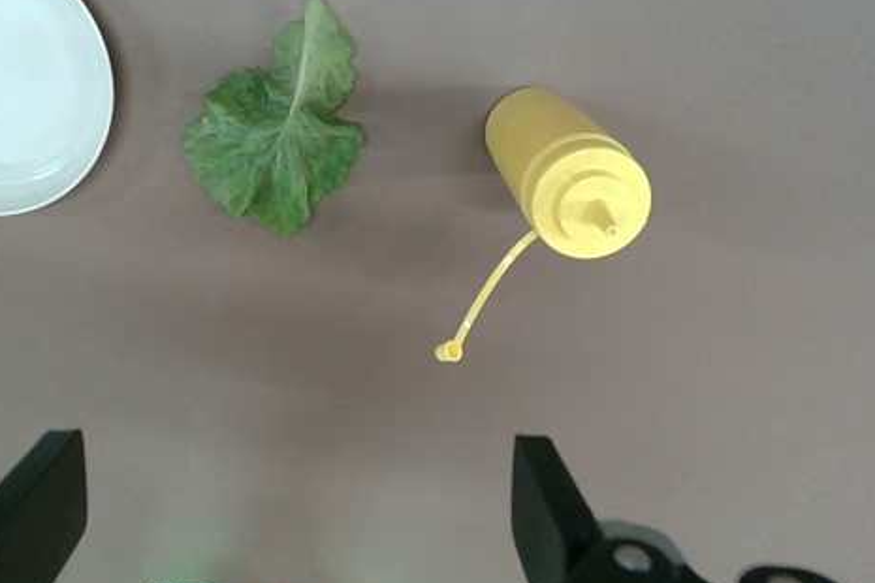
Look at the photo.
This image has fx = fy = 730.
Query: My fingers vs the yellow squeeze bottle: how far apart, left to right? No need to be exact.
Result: Around 5in right.
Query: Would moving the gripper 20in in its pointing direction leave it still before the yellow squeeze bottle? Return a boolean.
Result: False
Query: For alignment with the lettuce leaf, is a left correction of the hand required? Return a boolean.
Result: True
